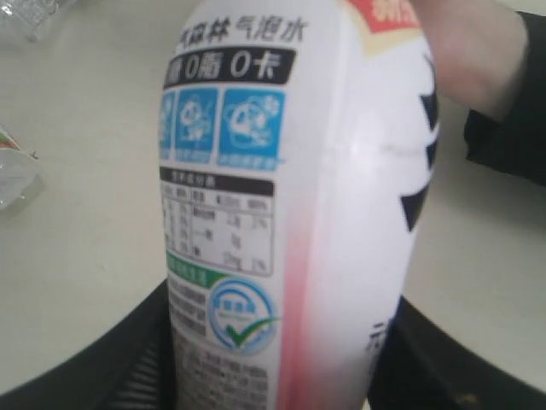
| the pink bottle seen at (290,206) observed depth | 0.07 m |
| farther from camera (the point at (513,152) vs the point at (310,192)) | The point at (513,152) |
| Euclidean the point at (118,23)–the pink bottle seen at (290,206) | 0.34 m |
| distance the point at (513,152) to the point at (310,192) | 0.21 m |
